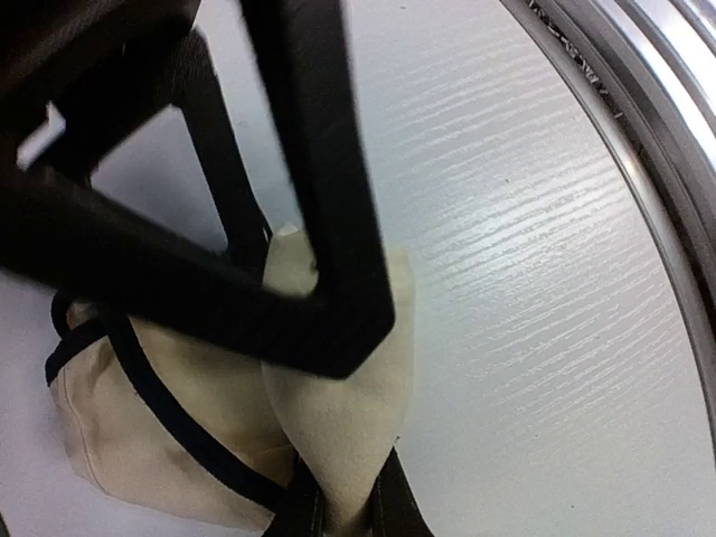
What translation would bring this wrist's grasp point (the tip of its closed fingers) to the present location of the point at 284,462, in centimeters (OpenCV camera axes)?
(-1.8, 0.6, 0.8)

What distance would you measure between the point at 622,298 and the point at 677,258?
1.04 inches

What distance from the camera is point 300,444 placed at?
0.075m

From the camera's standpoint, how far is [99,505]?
122 mm

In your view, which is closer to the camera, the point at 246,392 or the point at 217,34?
the point at 246,392

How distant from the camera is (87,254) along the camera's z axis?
0.033m

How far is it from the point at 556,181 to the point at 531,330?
4.6 cm

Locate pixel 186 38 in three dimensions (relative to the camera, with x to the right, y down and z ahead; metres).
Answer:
(-0.044, -0.061, 0.085)

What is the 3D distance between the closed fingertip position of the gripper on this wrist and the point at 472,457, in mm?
37

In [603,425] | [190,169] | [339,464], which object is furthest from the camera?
[190,169]

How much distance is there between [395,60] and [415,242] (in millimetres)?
66

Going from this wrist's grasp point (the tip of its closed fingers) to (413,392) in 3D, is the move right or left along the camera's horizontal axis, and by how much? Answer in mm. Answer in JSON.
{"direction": "right", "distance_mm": 19}

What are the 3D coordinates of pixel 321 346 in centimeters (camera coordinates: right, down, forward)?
(-0.4, 1.3, 5.8)

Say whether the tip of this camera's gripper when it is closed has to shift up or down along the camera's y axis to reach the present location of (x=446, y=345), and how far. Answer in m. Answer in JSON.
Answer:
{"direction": "up", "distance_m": 0.029}

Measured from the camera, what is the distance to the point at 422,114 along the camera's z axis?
11.5 centimetres

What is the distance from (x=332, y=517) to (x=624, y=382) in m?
0.091

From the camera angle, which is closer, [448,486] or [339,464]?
[339,464]

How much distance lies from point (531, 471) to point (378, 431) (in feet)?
0.189

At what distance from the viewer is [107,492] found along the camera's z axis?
0.116 meters

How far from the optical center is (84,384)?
0.389 ft

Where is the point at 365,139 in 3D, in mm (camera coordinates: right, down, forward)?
(6, -39, 118)

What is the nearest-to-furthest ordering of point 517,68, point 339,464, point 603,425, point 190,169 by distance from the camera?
point 339,464 < point 603,425 < point 517,68 < point 190,169

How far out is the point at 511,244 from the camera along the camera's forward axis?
0.104 meters

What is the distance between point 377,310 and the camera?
6.2cm

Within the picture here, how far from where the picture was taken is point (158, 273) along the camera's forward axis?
0.128ft

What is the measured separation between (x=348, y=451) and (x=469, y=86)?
0.113 meters
